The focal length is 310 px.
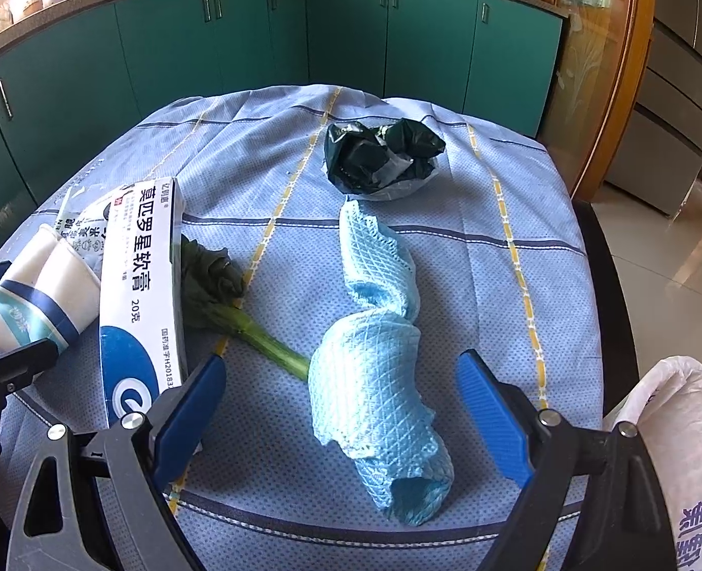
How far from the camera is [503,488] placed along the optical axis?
0.101m

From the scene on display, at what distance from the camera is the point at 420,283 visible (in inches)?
6.55

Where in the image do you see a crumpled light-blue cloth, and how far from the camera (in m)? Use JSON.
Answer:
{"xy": [378, 367], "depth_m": 0.102}

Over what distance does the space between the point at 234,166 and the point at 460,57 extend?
1497mm

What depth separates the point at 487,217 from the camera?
204 mm

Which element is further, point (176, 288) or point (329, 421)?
point (176, 288)

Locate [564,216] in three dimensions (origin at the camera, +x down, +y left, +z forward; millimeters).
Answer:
(-55, -177, 210)

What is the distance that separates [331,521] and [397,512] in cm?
2.6

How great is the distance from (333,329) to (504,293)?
0.106m

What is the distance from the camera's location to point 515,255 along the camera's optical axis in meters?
0.183

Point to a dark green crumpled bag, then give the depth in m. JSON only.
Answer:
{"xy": [378, 154], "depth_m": 0.175}

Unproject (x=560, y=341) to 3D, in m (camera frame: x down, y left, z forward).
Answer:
(0.033, -0.117, 0.144)

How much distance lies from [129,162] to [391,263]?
31.9 centimetres

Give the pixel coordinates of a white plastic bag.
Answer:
(688, 448)

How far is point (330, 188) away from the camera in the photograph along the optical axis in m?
0.219

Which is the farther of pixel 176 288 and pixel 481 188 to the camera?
pixel 481 188

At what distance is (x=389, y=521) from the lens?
0.096 metres

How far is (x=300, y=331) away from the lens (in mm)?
147

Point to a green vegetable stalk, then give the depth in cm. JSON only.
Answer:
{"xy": [247, 327], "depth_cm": 14.4}

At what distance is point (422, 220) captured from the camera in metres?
0.197

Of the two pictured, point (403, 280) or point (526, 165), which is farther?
point (526, 165)
